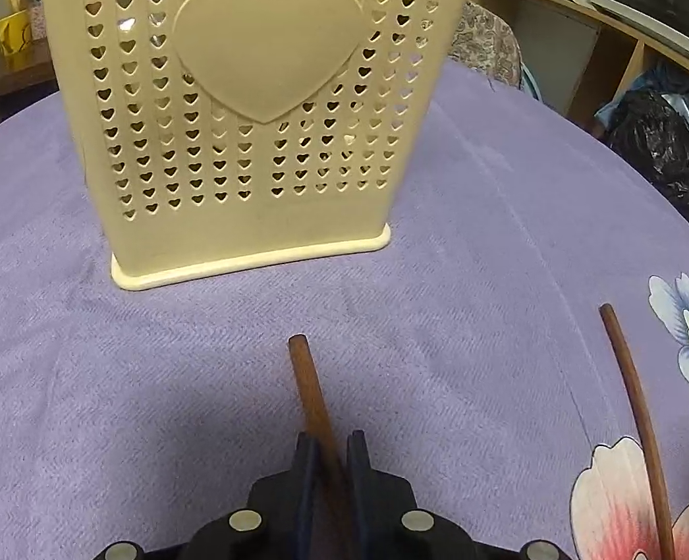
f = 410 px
**Question:** In terms of distance to the camera, which is greater: the point at (504, 174) or the point at (356, 330)?
**Answer:** the point at (504, 174)

**Question:** In terms of distance to the camera, which is greater: the point at (205, 557) or the point at (619, 494)?
**Answer:** the point at (619, 494)

**Question:** In terms of distance to the camera, which is greater: the point at (295, 6) or the point at (201, 269)?
**Answer:** the point at (201, 269)

